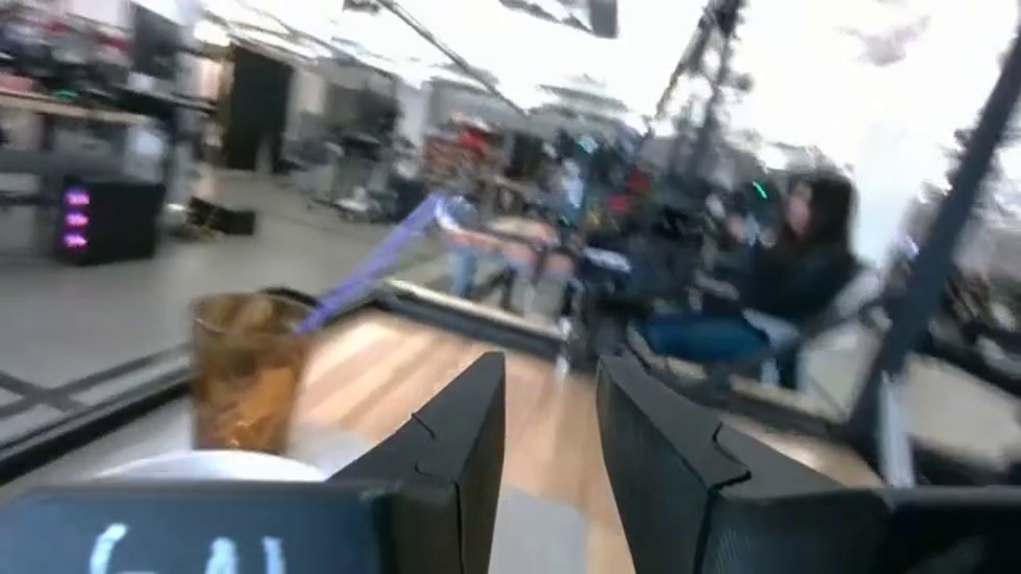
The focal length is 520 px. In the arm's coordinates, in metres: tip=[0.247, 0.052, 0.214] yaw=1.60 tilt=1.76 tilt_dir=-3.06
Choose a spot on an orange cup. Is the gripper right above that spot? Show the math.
Orange cup: pixel (248, 375)
Where the gripper would land: below the picture
Gap right in the picture ~ -0.173 m
Gap up in the picture ~ 0.242 m
Picture right, in the arm's axes = (cos(yaw), sin(yaw)) = (cos(1.60), sin(1.60)) = (-0.029, 1.000)
Picture up, in the arm's axes = (-sin(yaw), cos(yaw)) = (-1.000, -0.029)
Move = gap right * picture right + gap up * picture up = -0.173 * (-0.029, 1.000) + 0.242 * (-1.000, -0.029) = (-0.237, -0.180) m
New position = tip + move = (0.247, 0.052) + (-0.237, -0.180) = (0.010, -0.128) m
Distance to move = sqrt((-0.237)**2 + (-0.180)**2) = 0.298 m
Lined up (within 0.02 m)? 0.298 >= 0.02, so no
